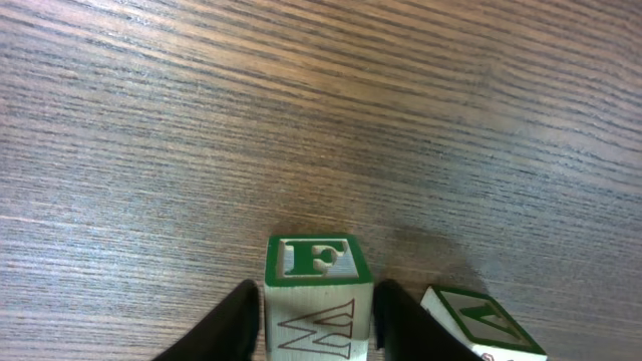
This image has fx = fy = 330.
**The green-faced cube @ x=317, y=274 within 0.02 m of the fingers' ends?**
yep

